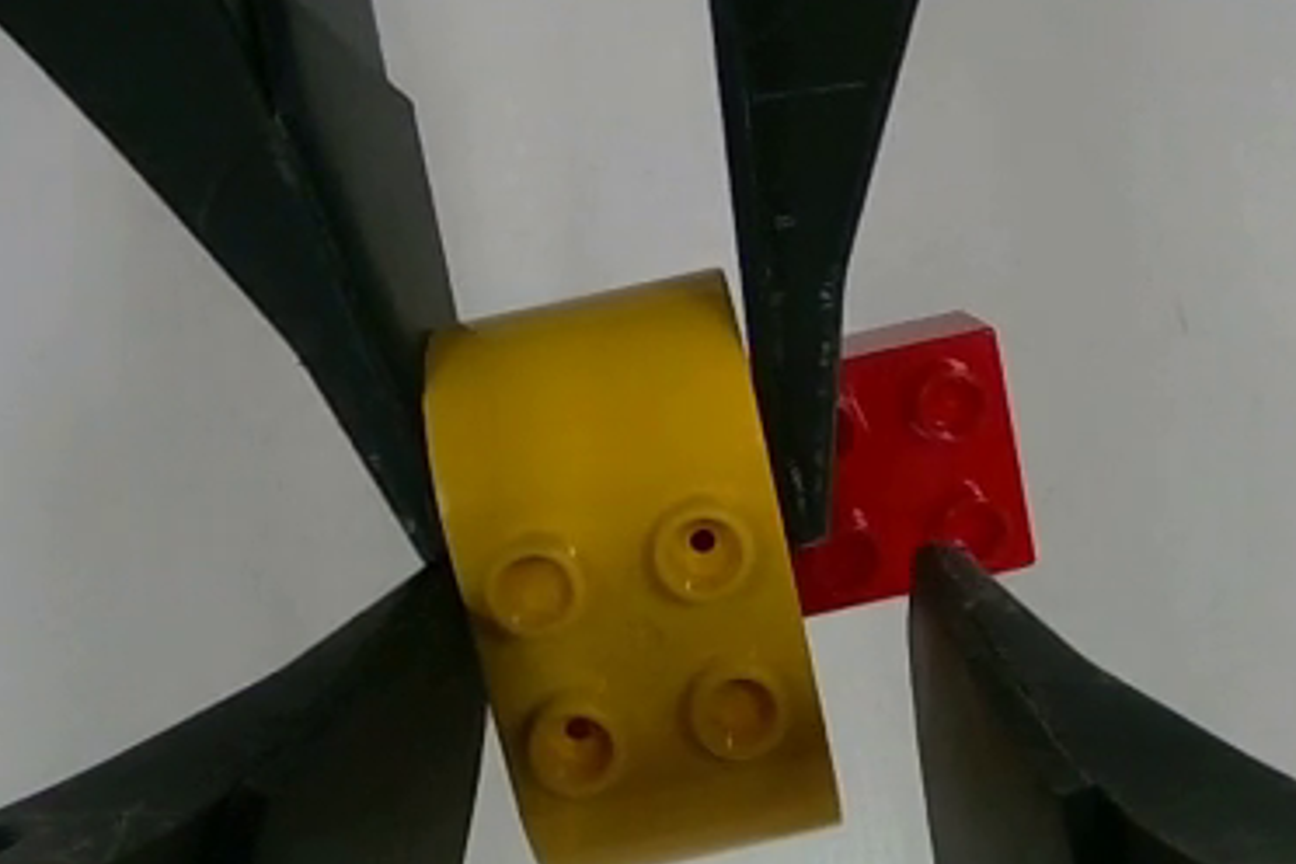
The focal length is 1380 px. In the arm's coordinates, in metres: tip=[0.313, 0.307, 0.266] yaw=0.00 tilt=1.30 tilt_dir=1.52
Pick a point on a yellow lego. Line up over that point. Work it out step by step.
Yellow lego: pixel (597, 447)
Where the gripper would land: (701, 581)
Offset right in the image ≈ -0.013 m
Offset up in the image ≈ 0.007 m
Image right, in the arm's axes = (cos(yaw), sin(yaw)) = (cos(0.00), sin(0.00)) = (1.000, 0.000)
Image up, in the arm's axes = (-sin(yaw), cos(yaw)) = (0.000, 1.000)
Move = offset right × image right + offset up × image up = -0.013 × (1.000, 0.000) + 0.007 × (0.000, 1.000) = (-0.013, 0.007) m
New position = tip + move = (0.313, 0.307) + (-0.013, 0.007) = (0.300, 0.314) m
Distance to move = √((-0.013)² + 0.007²) = 0.015 m
Lined up before the move (within 0.02 m)? 0.015 < 0.02, so yes
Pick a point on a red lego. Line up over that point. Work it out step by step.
Red lego: pixel (924, 419)
Where the gripper would land: (701, 581)
Offset right in the image ≈ 0.028 m
Offset up in the image ≈ 0.023 m
Image right, in the arm's axes = (cos(yaw), sin(yaw)) = (cos(0.00), sin(0.00)) = (1.000, 0.000)
Image up, in the arm's axes = (-sin(yaw), cos(yaw)) = (0.000, 1.000)
Move = offset right × image right + offset up × image up = 0.028 × (1.000, 0.000) + 0.023 × (0.000, 1.000) = (0.028, 0.023) m
New position = tip + move = (0.313, 0.307) + (0.028, 0.023) = (0.341, 0.330) m
Distance to move = √(0.028² + 0.023²) = 0.036 m
Lined up before the move (within 0.02 m)? 0.036 ≥ 0.02, so no
